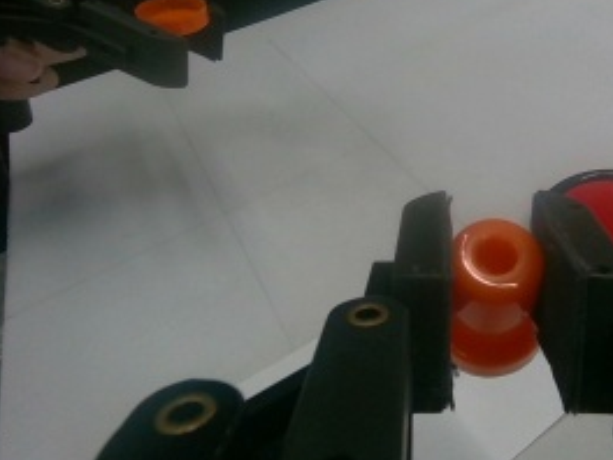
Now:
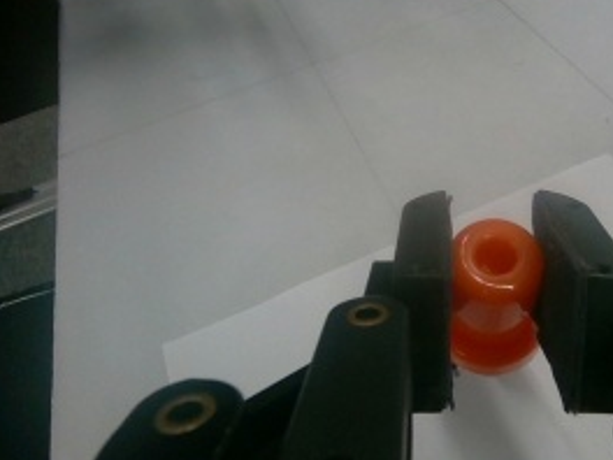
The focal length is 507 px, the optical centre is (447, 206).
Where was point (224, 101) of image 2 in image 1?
[150, 253]
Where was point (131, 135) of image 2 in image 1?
[68, 293]
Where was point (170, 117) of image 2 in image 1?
[103, 272]
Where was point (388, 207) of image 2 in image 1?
[282, 329]
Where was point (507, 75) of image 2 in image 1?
[381, 205]
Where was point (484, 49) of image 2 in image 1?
[364, 185]
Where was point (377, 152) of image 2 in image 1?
[274, 283]
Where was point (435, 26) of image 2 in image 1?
[326, 169]
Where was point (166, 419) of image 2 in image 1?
on the gripper
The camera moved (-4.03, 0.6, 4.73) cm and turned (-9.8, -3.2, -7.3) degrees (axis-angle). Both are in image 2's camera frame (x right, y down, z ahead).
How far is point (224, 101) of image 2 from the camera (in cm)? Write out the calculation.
In image 1: (150, 253)
Lens distortion: small
Without the rotation = (150, 253) rotated by (9.8, 3.2, 7.3) degrees = (187, 131)
Disparity in x = 187 − 224 = -37 px
Pixels from centre = 187 − 447 = -260 px
Depth = (focal length × move right − pixels from centre × move ahead) ÷ disparity = (507 × (-4.03) − (-260) × 4.73) ÷ (-37) = (-2043.21 − (-1229.8)) ÷ (-37) = -813.41 ÷ (-37) = 22.0 cm
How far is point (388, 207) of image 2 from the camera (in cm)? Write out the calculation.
In image 1: (282, 329)
Lens distortion: small
Without the rotation = (282, 329) rotated by (9.8, 3.2, 7.3) degrees = (308, 220)
Disparity in x = 308 − 388 = -80 px
Pixels from centre = 308 − 447 = -139 px
Depth = (focal length × move right − pixels from centre × move ahead) ÷ disparity = (507 × (-4.03) − (-139) × 4.73) ÷ (-80) = (-2043.21 − (-657.47)) ÷ (-80) = -1385.74 ÷ (-80) = 17.3 cm
